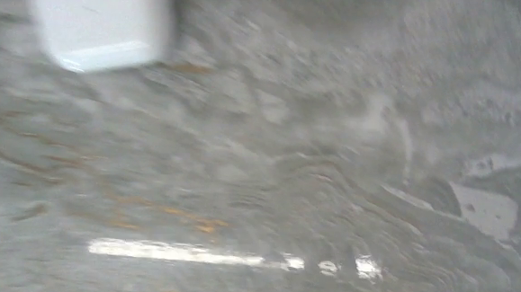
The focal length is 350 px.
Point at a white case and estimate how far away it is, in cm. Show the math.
Position in the image: (102, 19)
Endpoints: (34, 22), (178, 22)
Size in the image = 178 - 34 = 144 px
Real size ~ 6.2 cm
Depth = focal length * real size / size in the image = 350 * 6.2 / 144 = 15.1 cm
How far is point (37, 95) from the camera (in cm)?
17.8
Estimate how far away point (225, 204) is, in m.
0.18
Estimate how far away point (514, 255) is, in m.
0.17
